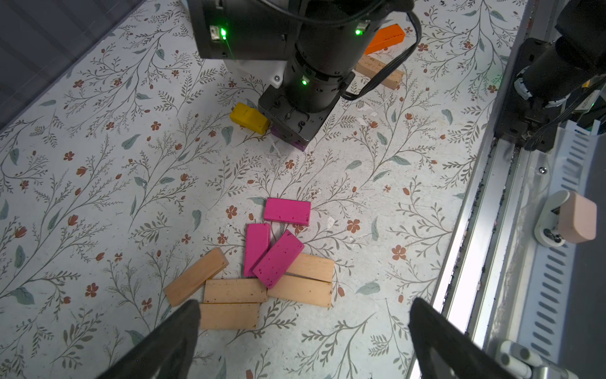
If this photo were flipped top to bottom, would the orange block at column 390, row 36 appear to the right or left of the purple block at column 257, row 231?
Right.
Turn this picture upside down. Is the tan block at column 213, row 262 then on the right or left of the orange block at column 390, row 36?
Right.
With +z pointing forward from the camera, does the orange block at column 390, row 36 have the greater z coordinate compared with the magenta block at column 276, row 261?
Yes.
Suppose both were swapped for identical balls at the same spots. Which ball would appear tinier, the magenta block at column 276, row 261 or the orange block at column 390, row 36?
The orange block.
